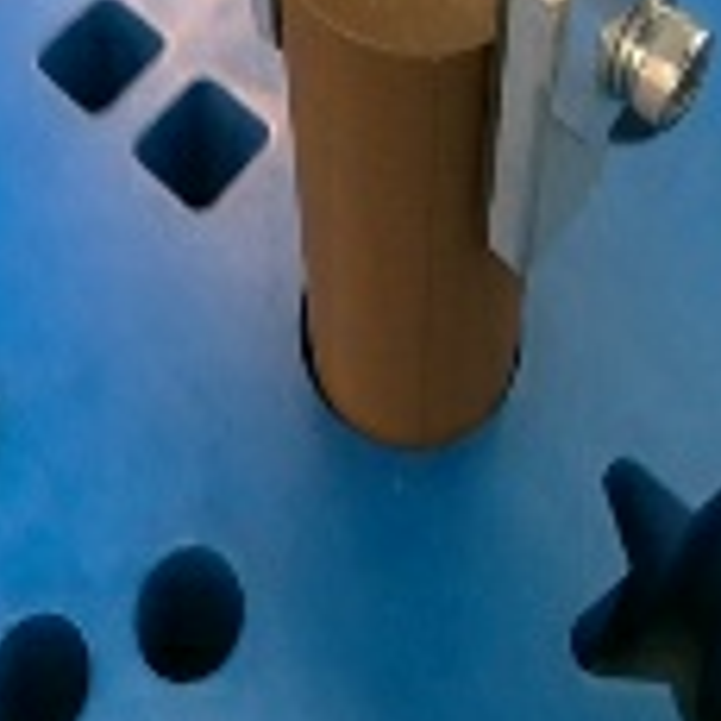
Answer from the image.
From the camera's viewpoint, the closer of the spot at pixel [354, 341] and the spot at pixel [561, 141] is the spot at pixel [561, 141].
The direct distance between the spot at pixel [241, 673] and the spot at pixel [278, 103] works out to 3.8 inches.
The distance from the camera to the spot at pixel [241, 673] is 6.5 inches.
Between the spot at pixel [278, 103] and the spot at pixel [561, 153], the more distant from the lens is the spot at pixel [278, 103].
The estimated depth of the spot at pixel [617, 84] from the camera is 4.5 inches.
